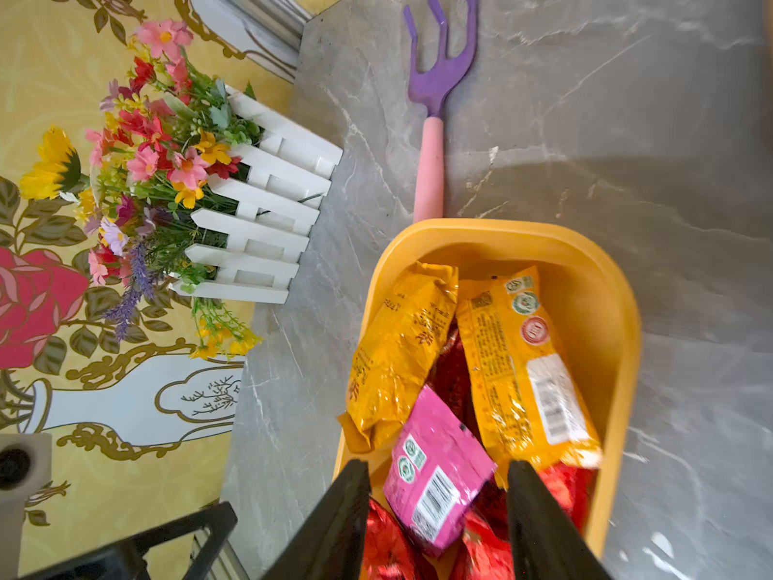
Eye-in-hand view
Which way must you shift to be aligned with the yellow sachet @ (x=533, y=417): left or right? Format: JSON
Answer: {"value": "right"}
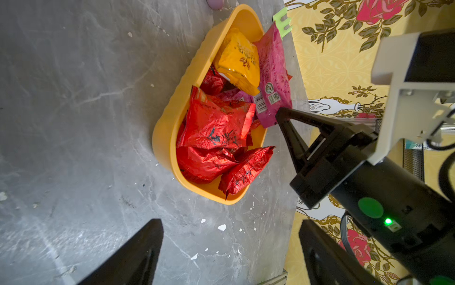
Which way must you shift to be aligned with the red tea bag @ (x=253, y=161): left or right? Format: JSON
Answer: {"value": "right"}
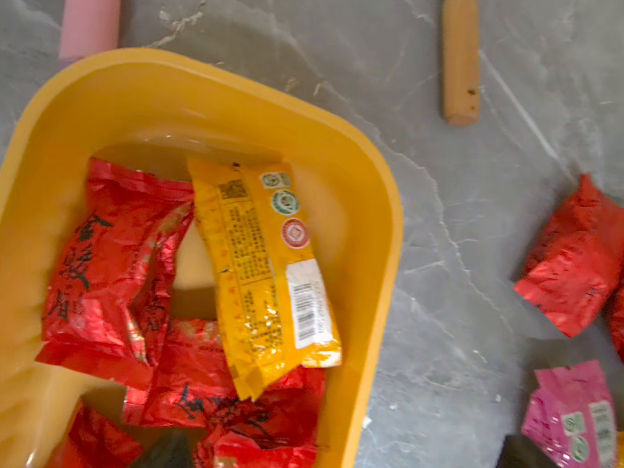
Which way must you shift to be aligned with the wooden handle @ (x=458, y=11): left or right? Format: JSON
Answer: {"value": "right"}
